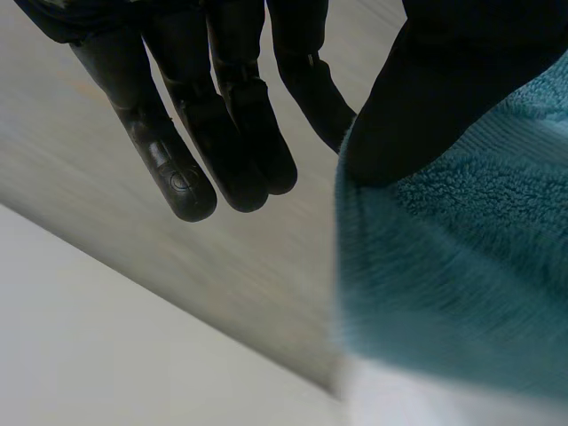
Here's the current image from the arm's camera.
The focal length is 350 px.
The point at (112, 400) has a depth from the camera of 35.2cm.
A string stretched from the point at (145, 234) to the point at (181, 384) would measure 24.4cm.
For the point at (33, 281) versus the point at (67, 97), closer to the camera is the point at (33, 281).
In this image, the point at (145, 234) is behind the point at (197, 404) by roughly 15.2cm.
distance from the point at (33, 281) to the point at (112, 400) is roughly 19.1cm
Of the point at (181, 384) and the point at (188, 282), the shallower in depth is the point at (181, 384).
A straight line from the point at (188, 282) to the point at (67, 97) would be 34.1cm long.
